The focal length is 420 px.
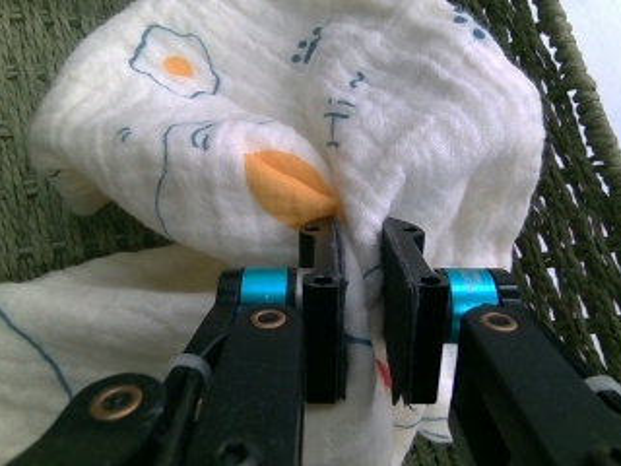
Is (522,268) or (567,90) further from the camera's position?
(522,268)

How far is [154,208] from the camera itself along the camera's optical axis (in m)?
0.098

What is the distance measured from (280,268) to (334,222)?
24 mm

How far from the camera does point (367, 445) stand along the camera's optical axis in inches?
3.54

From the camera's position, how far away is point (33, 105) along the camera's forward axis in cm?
16.5

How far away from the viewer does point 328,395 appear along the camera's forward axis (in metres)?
0.082

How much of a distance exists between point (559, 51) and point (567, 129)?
0.083ft

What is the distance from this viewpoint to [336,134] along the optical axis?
11.2 cm

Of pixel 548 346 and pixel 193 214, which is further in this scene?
pixel 193 214

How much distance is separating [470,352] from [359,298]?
34 mm

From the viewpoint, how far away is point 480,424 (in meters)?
0.067

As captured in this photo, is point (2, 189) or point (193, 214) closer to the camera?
point (193, 214)

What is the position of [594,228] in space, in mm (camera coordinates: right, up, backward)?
(96, 2, -140)

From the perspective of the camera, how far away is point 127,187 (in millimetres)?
98

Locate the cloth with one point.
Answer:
(294, 117)

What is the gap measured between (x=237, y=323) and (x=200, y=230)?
3.6 cm

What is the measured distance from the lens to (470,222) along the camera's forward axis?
0.127 m

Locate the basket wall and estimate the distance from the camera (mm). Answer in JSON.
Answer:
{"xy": [606, 241], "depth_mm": 137}

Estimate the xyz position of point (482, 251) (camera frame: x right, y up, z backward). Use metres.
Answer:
(0.054, -0.006, -0.132)
